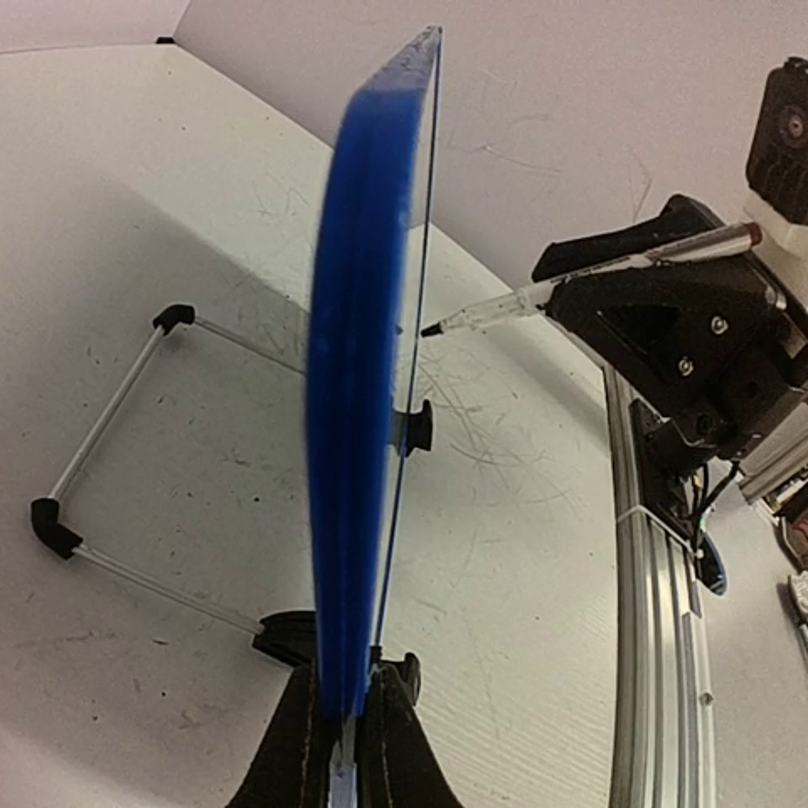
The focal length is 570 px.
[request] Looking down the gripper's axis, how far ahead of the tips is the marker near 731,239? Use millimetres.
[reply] Approximately 113 mm
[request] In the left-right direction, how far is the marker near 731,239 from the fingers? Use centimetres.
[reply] 13.5 cm right
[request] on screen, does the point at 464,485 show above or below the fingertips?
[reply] Above
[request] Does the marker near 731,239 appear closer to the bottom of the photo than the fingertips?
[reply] No
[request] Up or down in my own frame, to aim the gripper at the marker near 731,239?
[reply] Up
